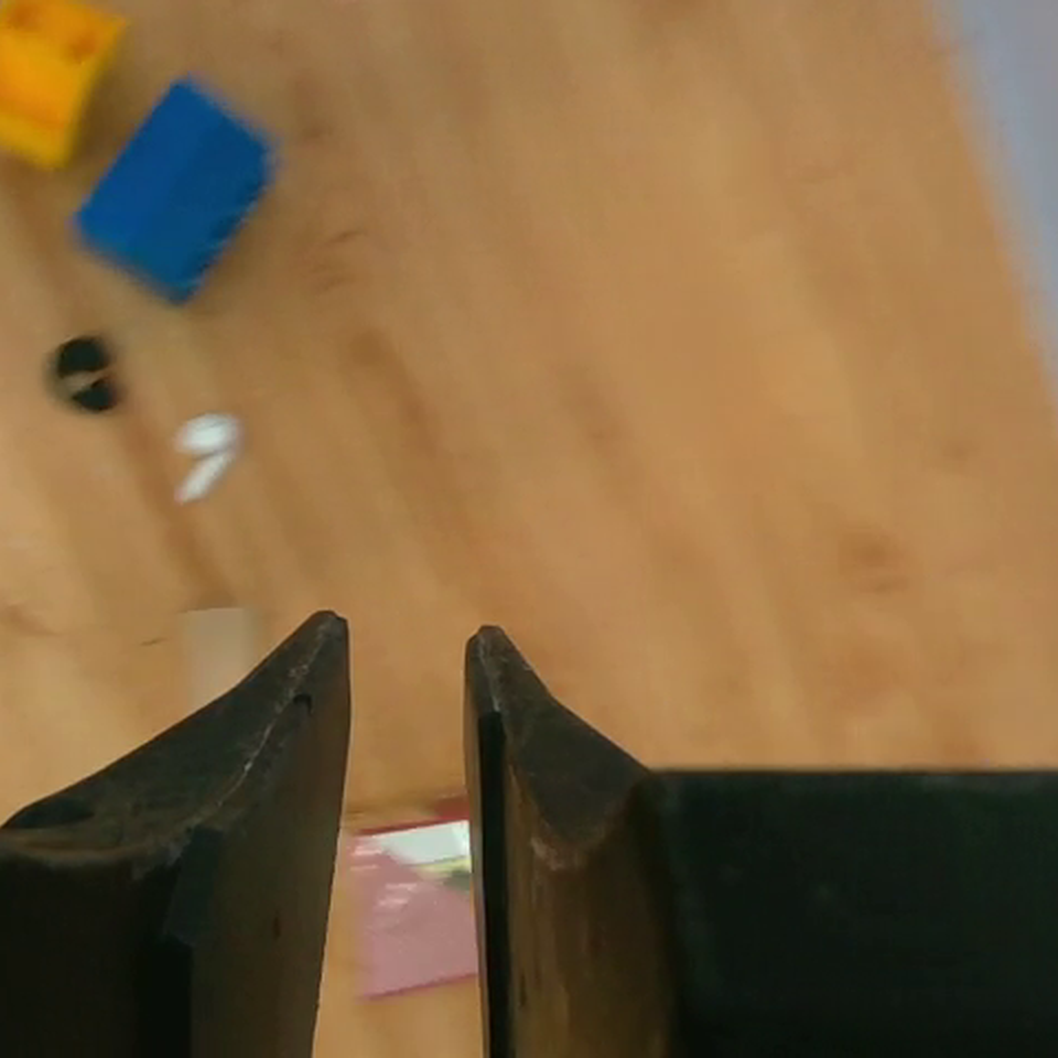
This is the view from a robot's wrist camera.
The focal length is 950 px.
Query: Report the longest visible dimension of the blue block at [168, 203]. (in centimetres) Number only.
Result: 6.6
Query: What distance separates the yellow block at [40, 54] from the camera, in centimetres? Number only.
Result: 28.5
